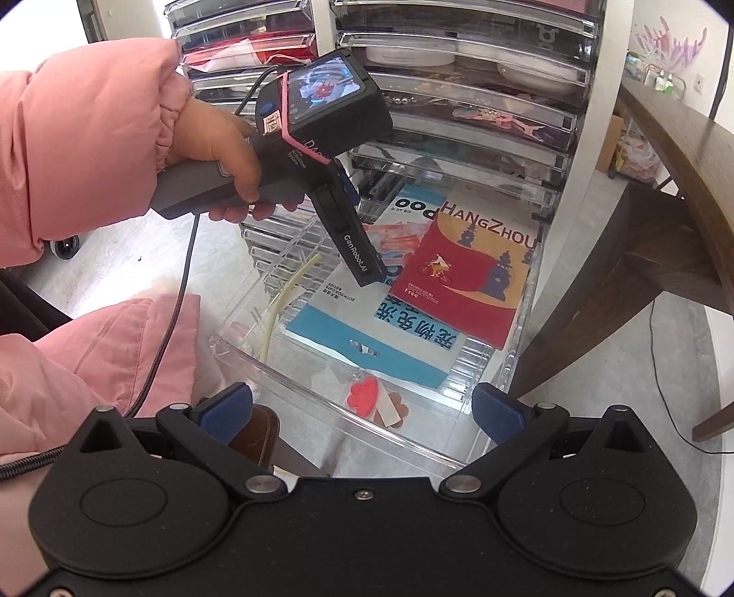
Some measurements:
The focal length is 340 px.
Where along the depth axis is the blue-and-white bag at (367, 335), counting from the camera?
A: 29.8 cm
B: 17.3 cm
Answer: A
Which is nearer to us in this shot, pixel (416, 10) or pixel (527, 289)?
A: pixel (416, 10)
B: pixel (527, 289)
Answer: A
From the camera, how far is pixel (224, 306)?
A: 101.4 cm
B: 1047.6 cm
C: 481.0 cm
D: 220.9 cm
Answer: A
